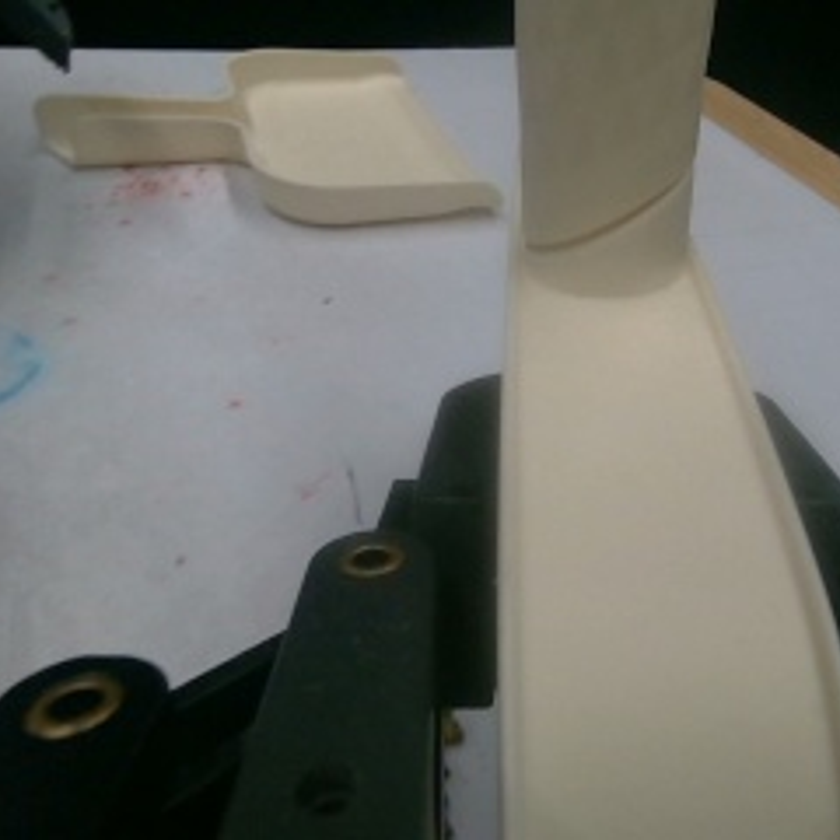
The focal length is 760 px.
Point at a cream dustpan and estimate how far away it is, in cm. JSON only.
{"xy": [320, 120], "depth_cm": 39.6}
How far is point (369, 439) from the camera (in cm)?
22.8
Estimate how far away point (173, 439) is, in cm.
21.8
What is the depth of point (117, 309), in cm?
26.0
